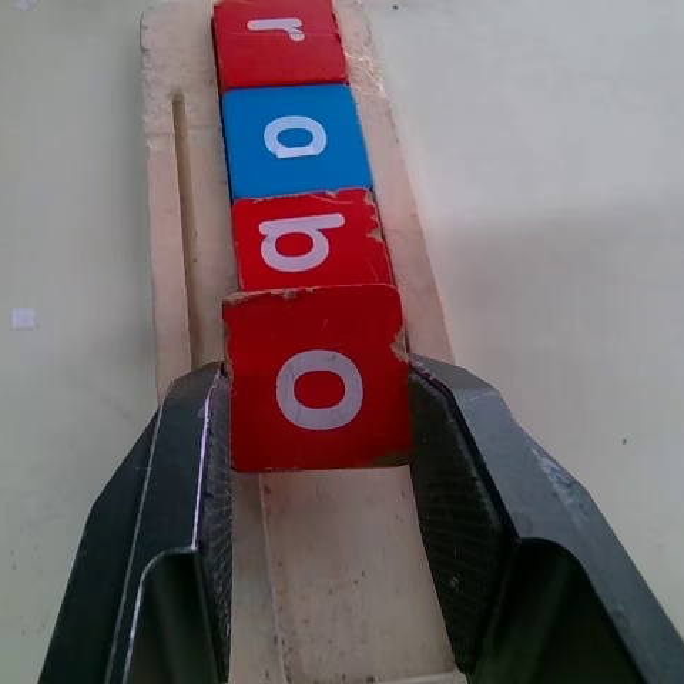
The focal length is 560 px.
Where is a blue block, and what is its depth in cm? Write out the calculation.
Location: (278, 153)
Opposite edges: (227, 145), (361, 134)
Apparent size = √((361 − 227)² + (145 − 134)²) = 134 px
Actual size ≈ 3.1 cm
Distance from the camera = focal length × actual size / apparent size = 560 × 3.1 / 134 = 13.0 cm
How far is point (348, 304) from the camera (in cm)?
9.3
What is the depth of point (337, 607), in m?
0.098
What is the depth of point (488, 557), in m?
0.061
